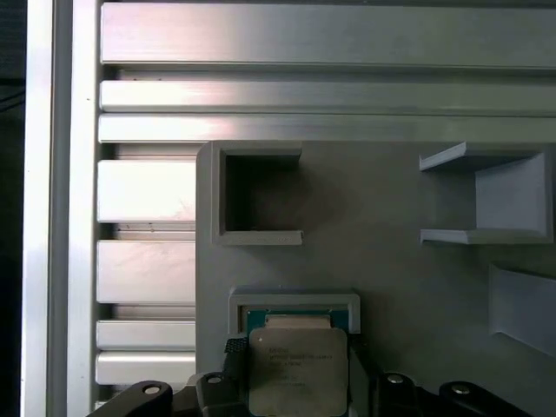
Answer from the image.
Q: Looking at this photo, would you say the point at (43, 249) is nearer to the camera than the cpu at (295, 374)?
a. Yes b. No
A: b
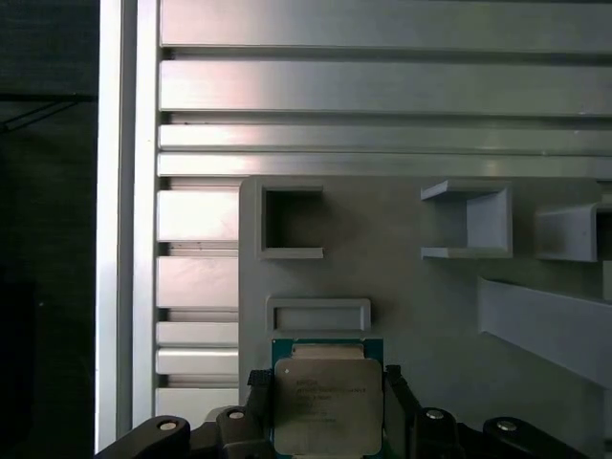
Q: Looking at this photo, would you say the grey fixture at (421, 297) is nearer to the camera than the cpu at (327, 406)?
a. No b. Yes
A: a
